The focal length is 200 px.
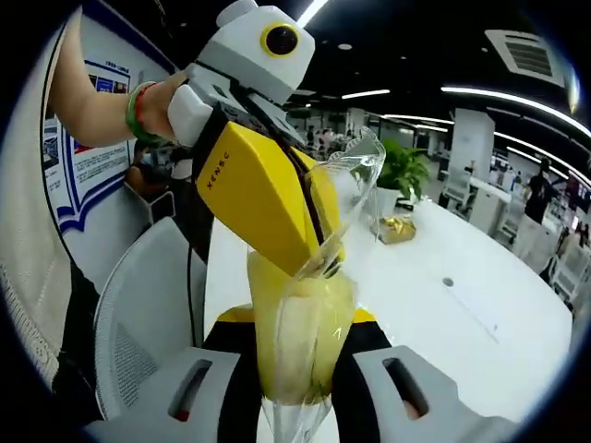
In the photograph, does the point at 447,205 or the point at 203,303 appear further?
the point at 447,205

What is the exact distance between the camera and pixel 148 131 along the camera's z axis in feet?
0.448

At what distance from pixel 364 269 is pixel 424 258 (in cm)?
22.3

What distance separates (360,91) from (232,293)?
5.724 m

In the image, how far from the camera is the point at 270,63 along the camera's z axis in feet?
0.328

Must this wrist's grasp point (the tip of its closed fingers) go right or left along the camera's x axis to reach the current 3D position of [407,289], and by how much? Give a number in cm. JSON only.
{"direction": "right", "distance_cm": 26.0}

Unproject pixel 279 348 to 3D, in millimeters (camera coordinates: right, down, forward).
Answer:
(-6, 47, 59)

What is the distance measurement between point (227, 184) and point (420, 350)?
408 millimetres

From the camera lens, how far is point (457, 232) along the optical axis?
664mm

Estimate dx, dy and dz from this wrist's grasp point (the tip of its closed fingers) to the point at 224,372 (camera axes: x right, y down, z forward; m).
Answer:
(-0.036, -0.004, -0.080)

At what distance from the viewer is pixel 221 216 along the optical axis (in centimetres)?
6.0

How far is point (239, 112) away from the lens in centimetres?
7.1

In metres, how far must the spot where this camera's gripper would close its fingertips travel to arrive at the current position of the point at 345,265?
0.394

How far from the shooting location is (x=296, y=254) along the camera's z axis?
5.4 cm

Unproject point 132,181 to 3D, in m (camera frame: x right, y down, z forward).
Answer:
(-1.550, -0.358, 1.333)

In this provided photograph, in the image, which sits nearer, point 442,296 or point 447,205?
point 442,296

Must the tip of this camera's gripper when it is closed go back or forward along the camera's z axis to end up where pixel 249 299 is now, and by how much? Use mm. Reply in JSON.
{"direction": "forward", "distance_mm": 254}

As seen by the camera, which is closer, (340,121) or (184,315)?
(184,315)

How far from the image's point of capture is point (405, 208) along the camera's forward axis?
848 mm

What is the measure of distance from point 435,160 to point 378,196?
4882 millimetres

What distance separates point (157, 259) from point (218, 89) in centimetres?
36.1

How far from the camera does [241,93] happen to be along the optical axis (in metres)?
0.101

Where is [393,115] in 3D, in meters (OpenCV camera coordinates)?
(2.704, -2.887, 4.407)

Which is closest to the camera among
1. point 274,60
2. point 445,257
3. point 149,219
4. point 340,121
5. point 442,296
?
point 274,60

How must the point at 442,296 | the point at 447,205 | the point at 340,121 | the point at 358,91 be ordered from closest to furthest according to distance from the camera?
the point at 442,296 → the point at 447,205 → the point at 358,91 → the point at 340,121

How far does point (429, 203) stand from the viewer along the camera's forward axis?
38.47 inches

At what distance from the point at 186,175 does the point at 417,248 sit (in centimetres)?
126.1
